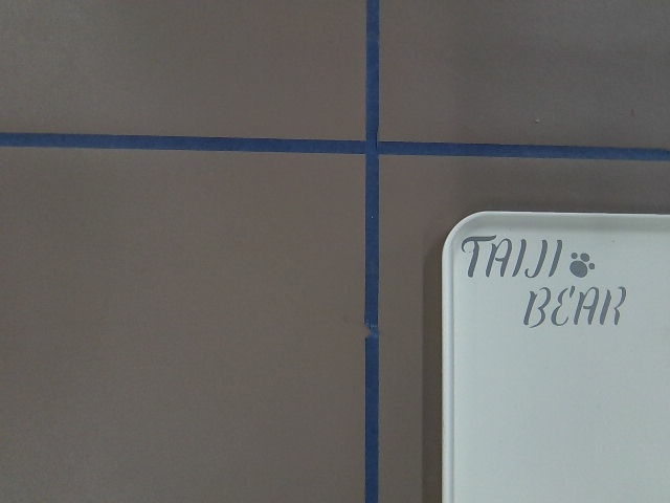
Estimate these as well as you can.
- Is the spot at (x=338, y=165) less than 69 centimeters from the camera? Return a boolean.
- True
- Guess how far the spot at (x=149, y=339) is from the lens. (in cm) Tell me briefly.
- 34.7 centimeters from the camera.
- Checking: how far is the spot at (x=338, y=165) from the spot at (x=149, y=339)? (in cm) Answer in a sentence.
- They're about 18.5 centimeters apart.
